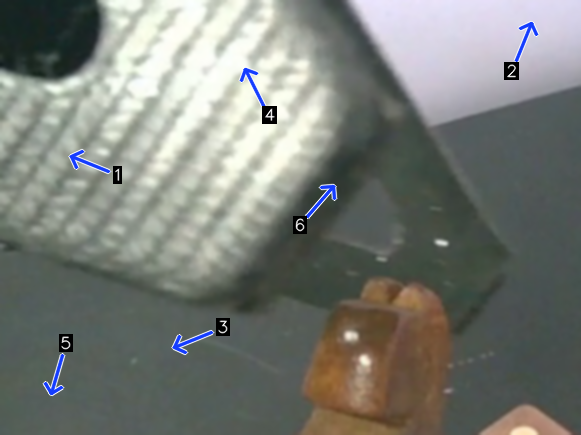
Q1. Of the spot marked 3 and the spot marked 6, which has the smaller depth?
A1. the spot marked 6

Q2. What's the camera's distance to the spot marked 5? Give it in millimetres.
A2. 483 millimetres

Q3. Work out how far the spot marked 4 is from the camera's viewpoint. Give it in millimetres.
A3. 46 millimetres

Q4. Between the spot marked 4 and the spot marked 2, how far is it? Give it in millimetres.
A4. 784 millimetres

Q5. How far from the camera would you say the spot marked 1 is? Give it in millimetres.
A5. 49 millimetres

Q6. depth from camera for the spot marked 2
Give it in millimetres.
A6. 774 millimetres

